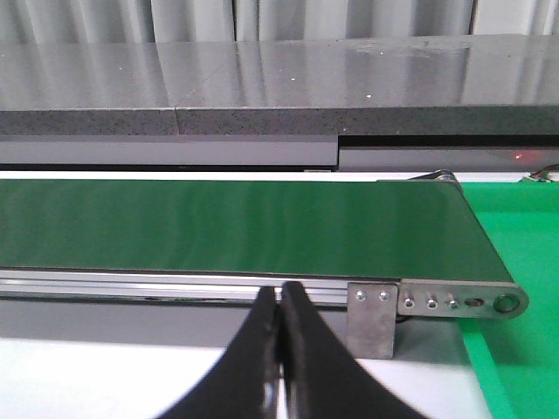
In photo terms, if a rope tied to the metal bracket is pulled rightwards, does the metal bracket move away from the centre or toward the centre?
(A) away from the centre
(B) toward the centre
(A) away from the centre
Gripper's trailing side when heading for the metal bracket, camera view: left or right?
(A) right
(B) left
(B) left
